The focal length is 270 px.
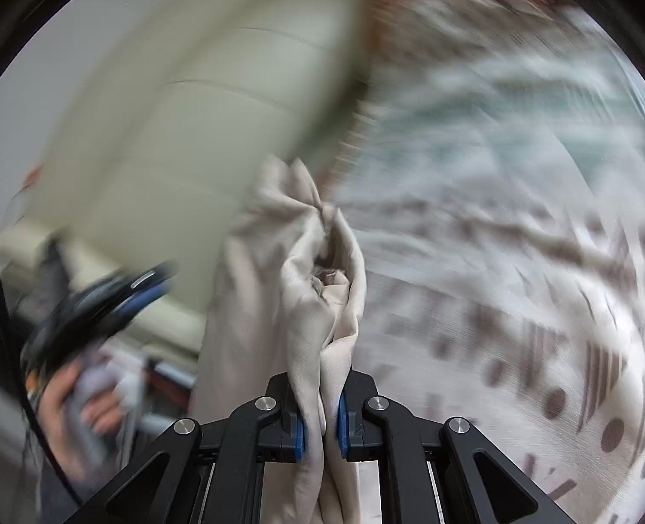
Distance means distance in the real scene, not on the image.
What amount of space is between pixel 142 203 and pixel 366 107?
0.45 meters

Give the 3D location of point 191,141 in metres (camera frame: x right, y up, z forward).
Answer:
(-0.254, 0.242, 0.436)

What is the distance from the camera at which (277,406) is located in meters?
0.08

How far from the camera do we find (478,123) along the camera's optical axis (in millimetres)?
215

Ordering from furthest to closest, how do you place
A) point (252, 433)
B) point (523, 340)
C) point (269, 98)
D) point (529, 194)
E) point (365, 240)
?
point (269, 98) → point (365, 240) → point (529, 194) → point (523, 340) → point (252, 433)

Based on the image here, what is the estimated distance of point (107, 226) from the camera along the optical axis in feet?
1.30

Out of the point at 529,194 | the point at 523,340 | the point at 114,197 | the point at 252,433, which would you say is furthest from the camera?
the point at 114,197

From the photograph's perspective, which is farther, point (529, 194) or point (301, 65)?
point (301, 65)

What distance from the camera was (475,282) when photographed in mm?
155

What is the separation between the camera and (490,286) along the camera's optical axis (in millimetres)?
144

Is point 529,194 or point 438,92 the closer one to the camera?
point 529,194

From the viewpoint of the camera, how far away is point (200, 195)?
45.8cm

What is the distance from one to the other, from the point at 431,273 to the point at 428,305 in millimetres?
26

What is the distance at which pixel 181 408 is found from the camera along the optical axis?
434mm

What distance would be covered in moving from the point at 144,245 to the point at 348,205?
39.1 cm

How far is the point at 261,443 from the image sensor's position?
0.209 feet

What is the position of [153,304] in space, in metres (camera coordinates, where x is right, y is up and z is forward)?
(-0.334, -0.077, 0.442)

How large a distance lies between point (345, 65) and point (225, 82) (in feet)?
1.01

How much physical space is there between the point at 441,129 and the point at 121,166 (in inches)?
22.29

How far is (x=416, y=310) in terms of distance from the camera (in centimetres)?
18.3

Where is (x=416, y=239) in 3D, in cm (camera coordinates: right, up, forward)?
(8.0, 2.0, 21.6)

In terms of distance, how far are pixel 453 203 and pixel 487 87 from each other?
18.1 cm
